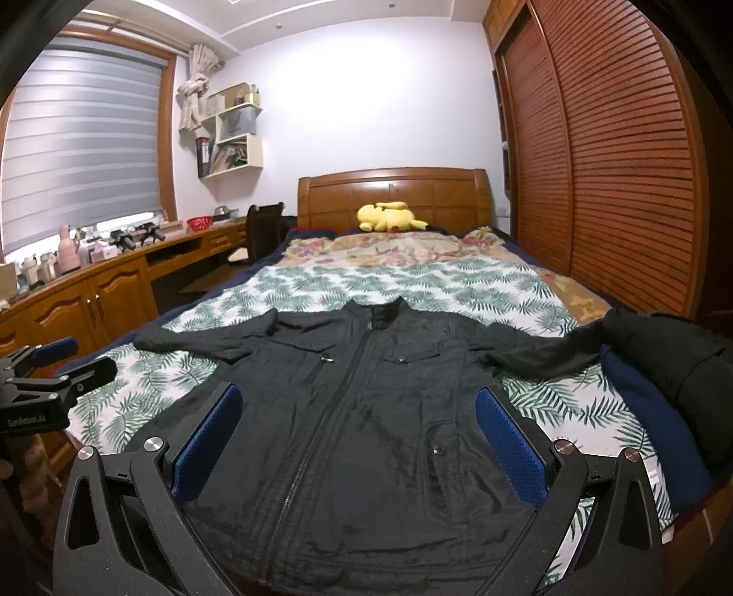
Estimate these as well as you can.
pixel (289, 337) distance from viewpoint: 0.630 m.
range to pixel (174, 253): 1.437 m.
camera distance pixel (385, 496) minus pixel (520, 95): -0.853 m.
